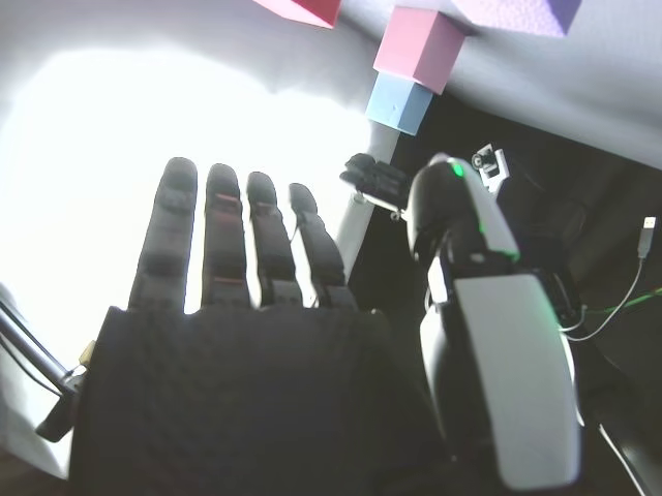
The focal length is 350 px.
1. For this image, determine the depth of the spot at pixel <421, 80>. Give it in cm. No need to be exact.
roughly 38 cm
